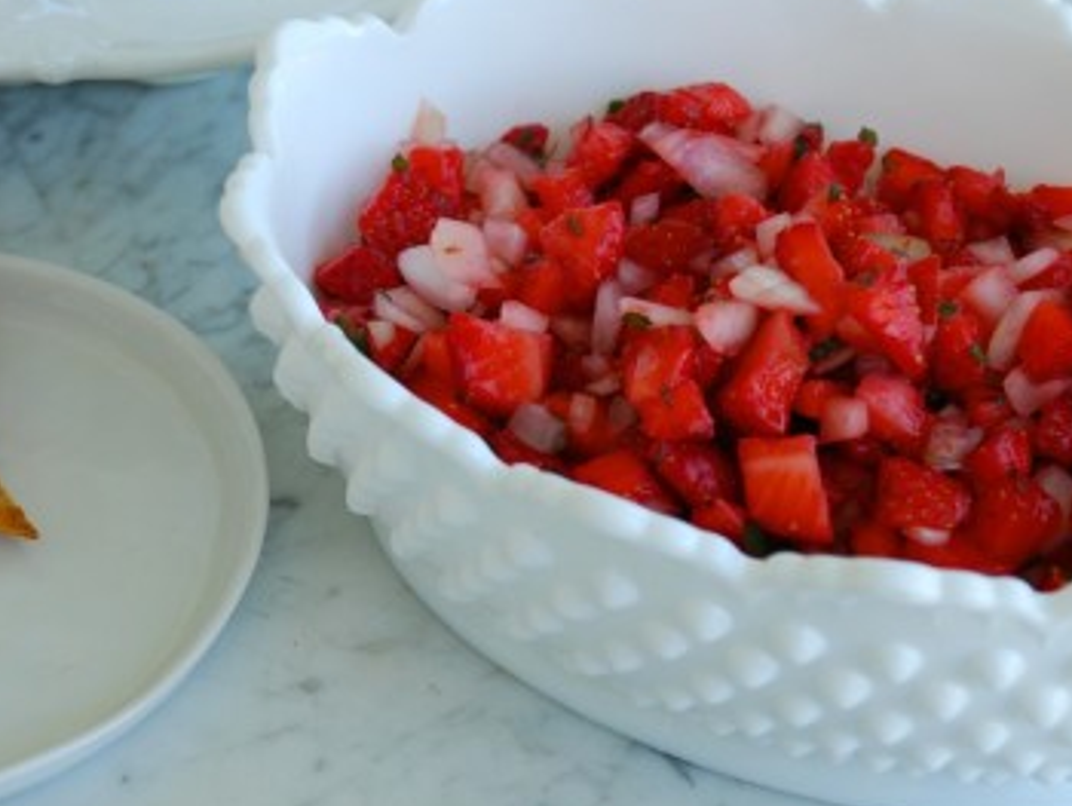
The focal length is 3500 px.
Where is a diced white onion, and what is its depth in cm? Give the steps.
Location: (709, 160)
Opposite edges: (638, 133), (767, 185)
Span in the image = sqrt((767 - 638)^2 + (185 - 133)^2) = 139 px
True span: about 2.5 cm
Depth = focal length * true span / span in the image = 3500 * 2.5 / 139 = 62.9 cm
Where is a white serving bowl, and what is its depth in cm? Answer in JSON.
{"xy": [874, 626], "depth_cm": 54.8}
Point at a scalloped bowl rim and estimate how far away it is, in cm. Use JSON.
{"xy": [837, 568], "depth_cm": 54.1}
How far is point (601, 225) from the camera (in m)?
0.619
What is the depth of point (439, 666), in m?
0.638
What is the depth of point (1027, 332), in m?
0.607
